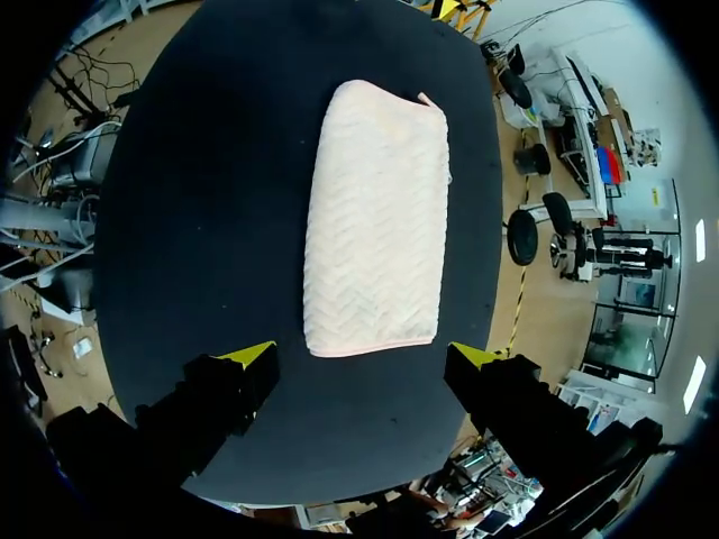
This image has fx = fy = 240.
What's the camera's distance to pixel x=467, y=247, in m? 0.370 metres
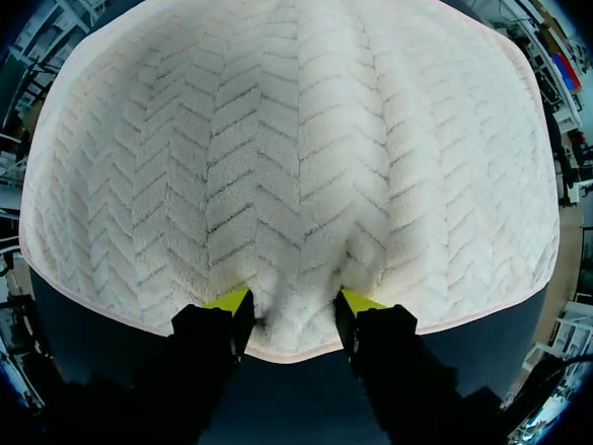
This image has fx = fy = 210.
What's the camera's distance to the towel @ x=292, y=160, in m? 0.104 metres
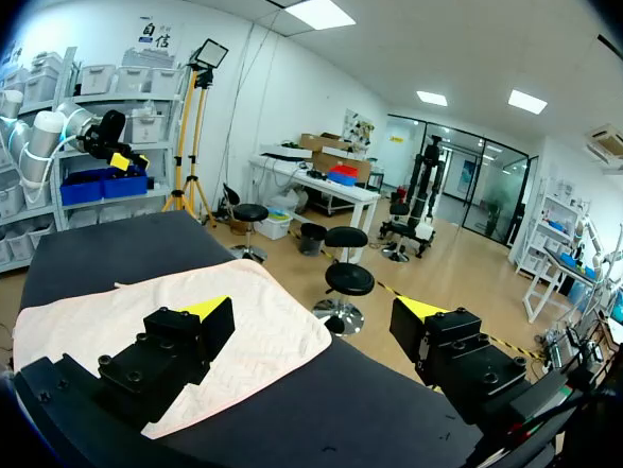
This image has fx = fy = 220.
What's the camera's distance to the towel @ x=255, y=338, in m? 0.370 metres
